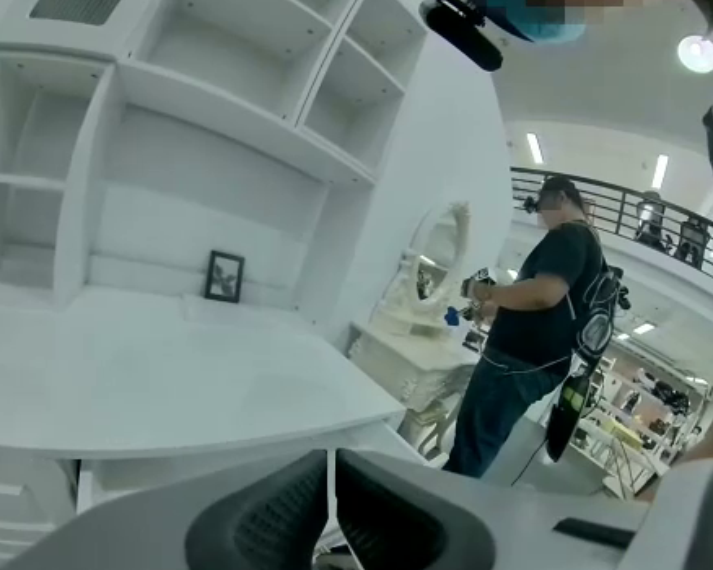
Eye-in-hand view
For this image, determine the depth of the point at column 240, row 135. Report lengths in centimeters.
Its depth is about 64.5 cm.

How far into the scene is the point at column 194, row 406, counting from the camera, in centimeters?
It's about 27.9 cm away.

Find the depth of the point at column 227, row 197. Report lengths in centimeters.
Approximately 72.4 cm.

